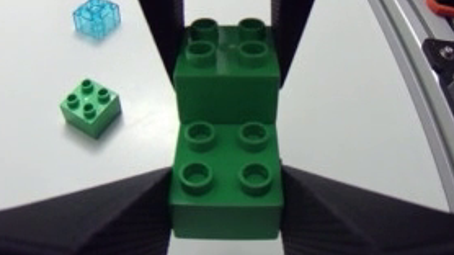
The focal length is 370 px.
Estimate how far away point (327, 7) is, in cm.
38.2
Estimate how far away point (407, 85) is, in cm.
30.8
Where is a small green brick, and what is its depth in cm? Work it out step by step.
Pixel: (92, 105)
Edge pixels: (72, 90), (110, 124)
Span in the image = sqrt((110 - 72)^2 + (124 - 90)^2) = 51 px
Real span: about 3.6 cm
Depth = focal length * real span / span in the image = 370 * 3.6 / 51 = 26.1 cm
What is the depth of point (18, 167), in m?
0.23
